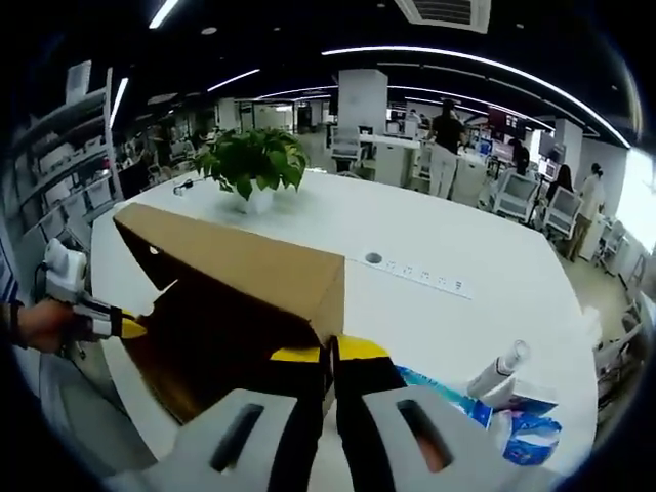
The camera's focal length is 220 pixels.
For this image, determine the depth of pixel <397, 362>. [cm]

28.4 cm

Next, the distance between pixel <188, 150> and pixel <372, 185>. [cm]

580.0 cm

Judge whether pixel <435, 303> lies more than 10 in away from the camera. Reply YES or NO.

YES

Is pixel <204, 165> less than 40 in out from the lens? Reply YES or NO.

YES

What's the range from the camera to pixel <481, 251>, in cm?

52.3 cm

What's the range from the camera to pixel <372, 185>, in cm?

97.2 cm

